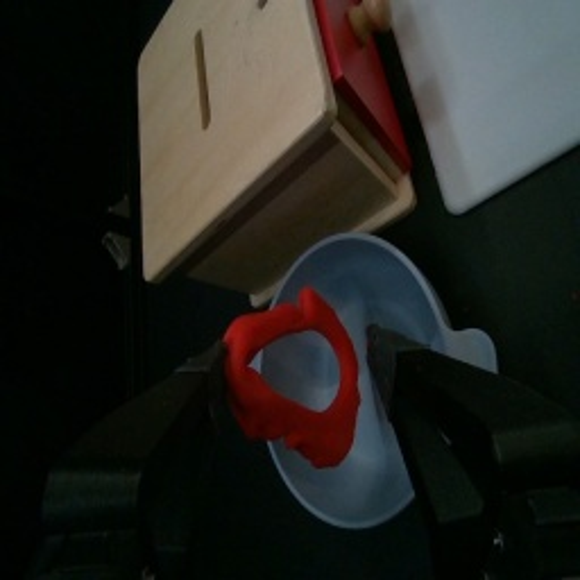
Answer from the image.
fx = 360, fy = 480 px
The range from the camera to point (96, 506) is 6.9 cm.
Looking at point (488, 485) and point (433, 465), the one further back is point (433, 465).
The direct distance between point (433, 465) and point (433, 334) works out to 9.1 cm.
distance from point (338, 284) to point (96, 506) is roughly 17.4 cm
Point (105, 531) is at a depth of 6.9 cm.
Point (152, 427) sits 8.4 cm from the camera.
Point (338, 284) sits 22.5 cm from the camera.
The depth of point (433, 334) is 19.1 cm.
